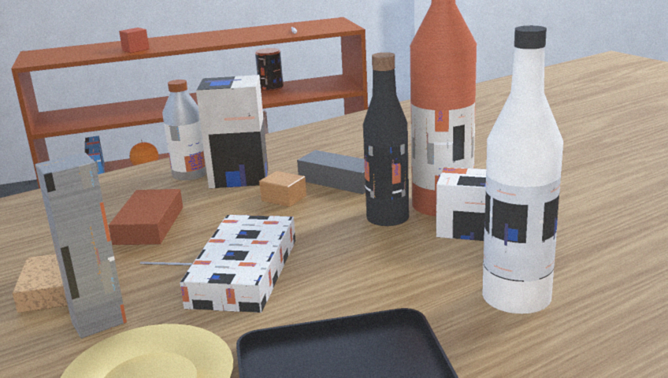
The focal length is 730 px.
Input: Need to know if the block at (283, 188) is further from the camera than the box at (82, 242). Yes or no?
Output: yes
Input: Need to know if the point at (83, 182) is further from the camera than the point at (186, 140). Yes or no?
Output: no
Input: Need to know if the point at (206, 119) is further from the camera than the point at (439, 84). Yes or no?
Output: yes
